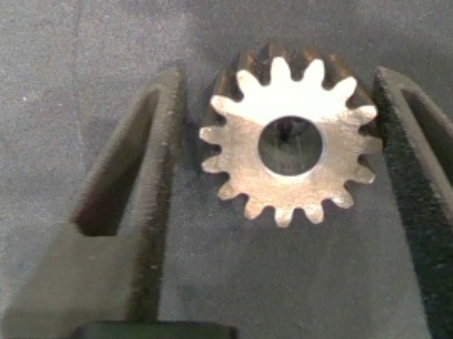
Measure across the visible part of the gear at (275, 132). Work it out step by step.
Physical size ≈ 3.6 cm
Edges: (207, 114), (362, 155)
Apparent size = √((362 - 207)² + (155 - 114)²) = 160 px
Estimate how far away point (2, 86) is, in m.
0.14
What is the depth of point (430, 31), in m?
0.13
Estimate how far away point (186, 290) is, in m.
0.16
